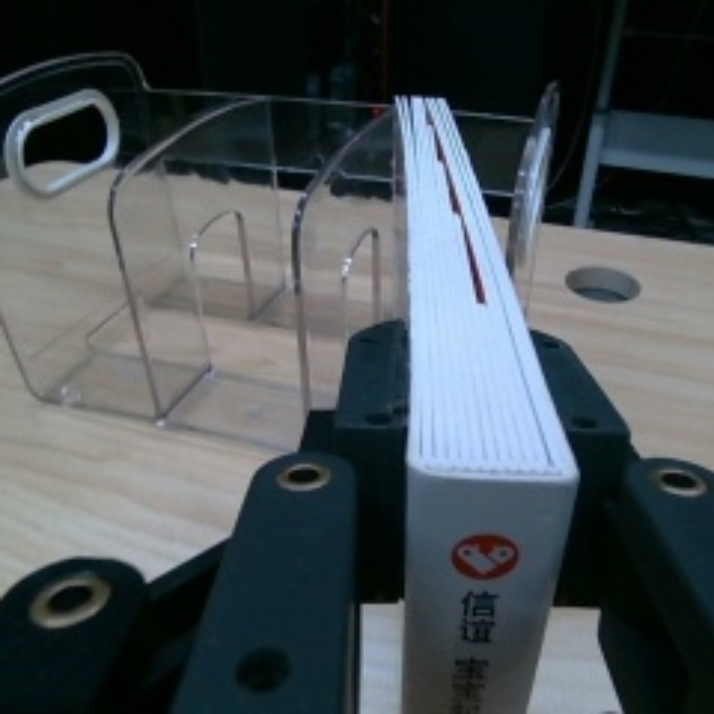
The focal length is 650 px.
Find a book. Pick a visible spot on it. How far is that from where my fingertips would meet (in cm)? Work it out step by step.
Where the fingertips would meet: pixel (451, 394), depth: about 11.2 cm
Book: pixel (492, 465), depth: about 6.7 cm
Ahead = object depth - fingertip depth = 6.7 - 11.2 = -4.5 cm
Right of the fingertips: about 0.1 cm
Down from the fingertips: about 0.5 cm
Straight-line distance = sqrt(ahead^2 + right^2 + down^2) = sqrt((-4.5)^2 + 0.1^2 + 0.5^2) = 4.5 cm
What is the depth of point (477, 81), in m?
1.577
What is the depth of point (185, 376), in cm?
32.6
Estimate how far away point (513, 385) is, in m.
0.080
